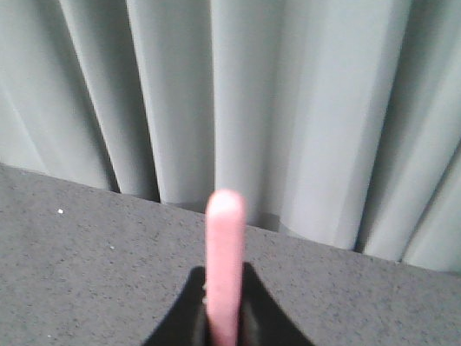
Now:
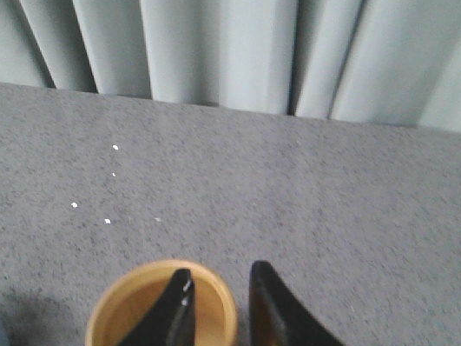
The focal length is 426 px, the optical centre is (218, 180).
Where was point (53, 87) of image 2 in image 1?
[118, 192]
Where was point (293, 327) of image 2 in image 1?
on the gripper
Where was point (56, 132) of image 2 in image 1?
[119, 248]
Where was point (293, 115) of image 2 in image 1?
[361, 253]
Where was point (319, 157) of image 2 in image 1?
[394, 314]
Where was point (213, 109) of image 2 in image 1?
[277, 235]
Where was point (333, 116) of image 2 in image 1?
[407, 260]
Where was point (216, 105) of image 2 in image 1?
[280, 231]
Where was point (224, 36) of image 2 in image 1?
[299, 172]
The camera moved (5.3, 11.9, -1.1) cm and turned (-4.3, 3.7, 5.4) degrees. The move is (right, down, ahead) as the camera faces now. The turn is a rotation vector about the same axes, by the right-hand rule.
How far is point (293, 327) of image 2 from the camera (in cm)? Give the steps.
Match in image 1: it moves with the camera, so can't triangulate
Estimated depth ≈ 8.0 cm
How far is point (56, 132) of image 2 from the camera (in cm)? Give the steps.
Match in image 1: (119, 248)
Lens distortion: small
With the camera's turn undone = (119, 248) rotated by (4.3, -3.7, -5.4) degrees = (96, 227)
Parallax in y = 227 - 132 = 95 px
Pixels from centre = 227 - 180 = 47 px
Depth = (focal length × move down - pixels from centre × move ahead) / parallax = (426 × 11.9 - 47 × (-1.1)) / 95 = (5069.4 - (-51.7)) / 95 = 5121.1 / 95 = 53.9 cm
